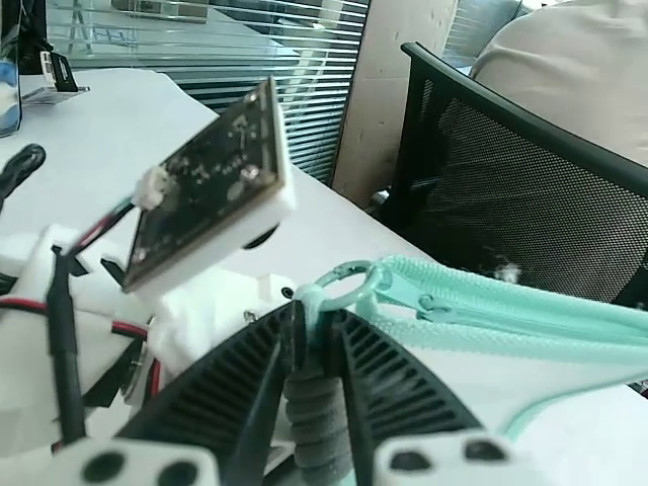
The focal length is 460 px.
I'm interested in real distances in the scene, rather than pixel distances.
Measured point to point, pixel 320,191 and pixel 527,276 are 34 cm apart.
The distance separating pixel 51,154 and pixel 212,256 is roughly 49 cm.
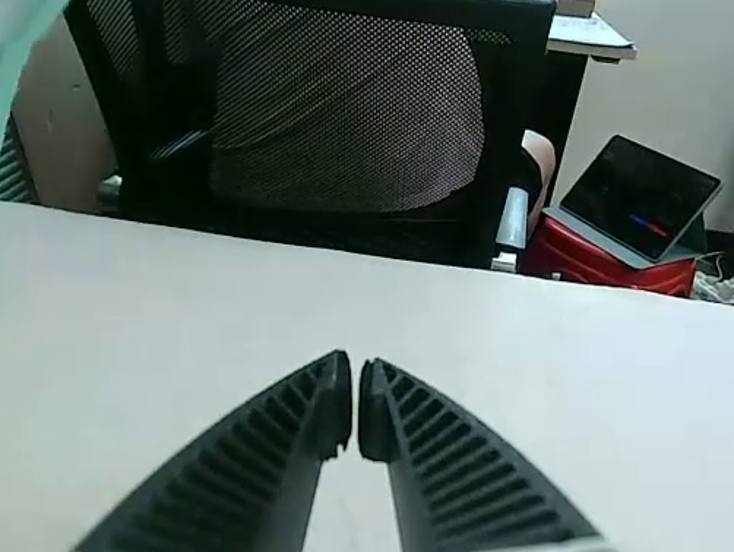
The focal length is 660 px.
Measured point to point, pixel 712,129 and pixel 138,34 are 185 cm apart.
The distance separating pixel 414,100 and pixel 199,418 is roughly 39 cm.
